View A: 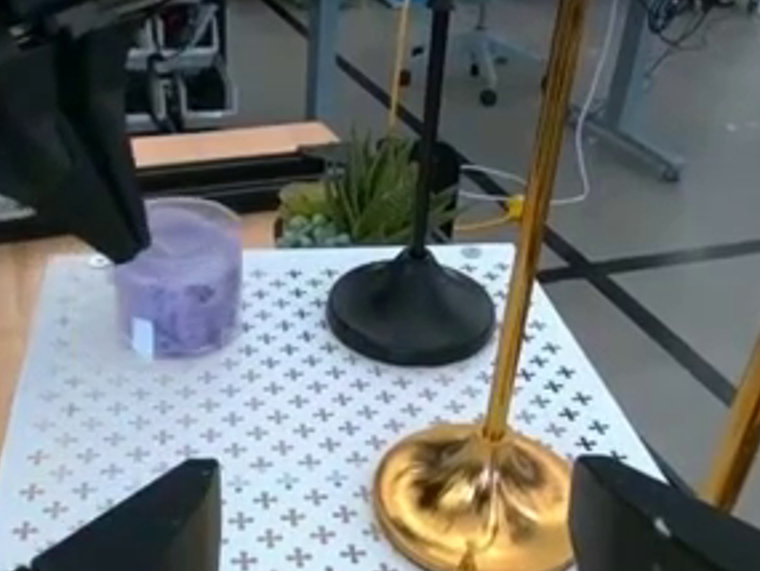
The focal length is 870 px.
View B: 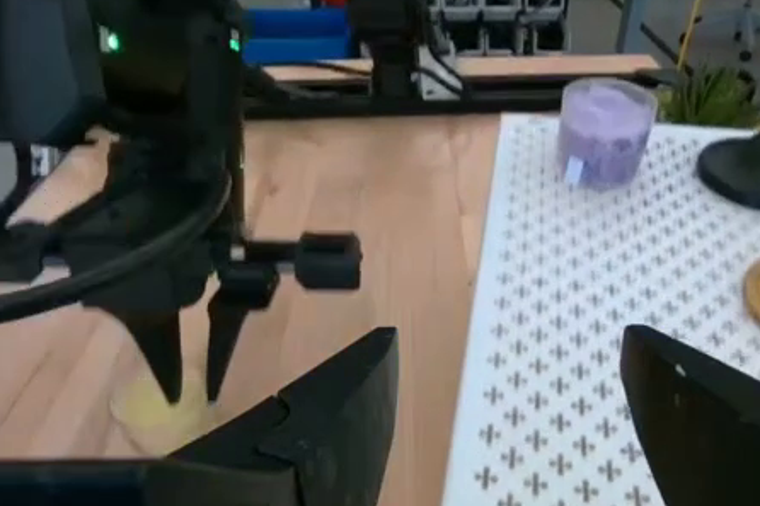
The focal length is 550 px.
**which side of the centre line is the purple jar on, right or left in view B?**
Right.

